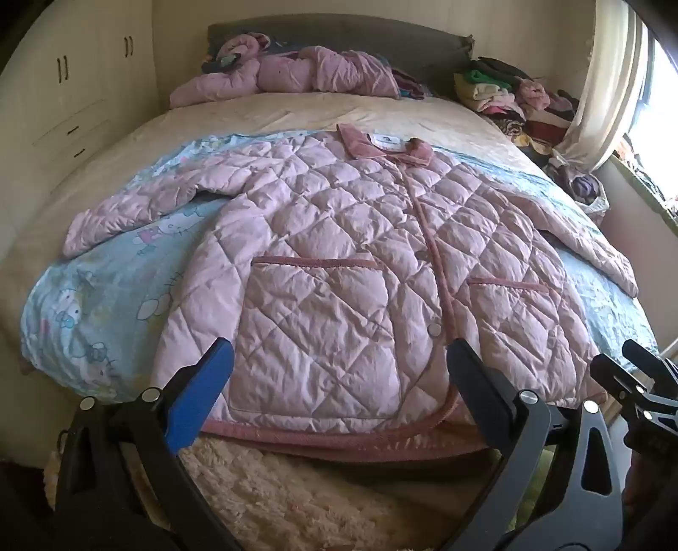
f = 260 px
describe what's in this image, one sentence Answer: A pink quilted jacket is spread out on a bed over a blue cartoon-print cloth, with dark gripper jaws in the foreground and piles of clothes near the headboard.
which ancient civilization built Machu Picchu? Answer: Machu Picchu was built by the Inca.
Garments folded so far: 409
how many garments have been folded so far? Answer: 409 garments have been folded so far.
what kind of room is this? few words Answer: A bedroom
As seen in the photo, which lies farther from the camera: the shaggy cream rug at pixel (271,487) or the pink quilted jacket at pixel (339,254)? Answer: The pink quilted jacket sits farther back.
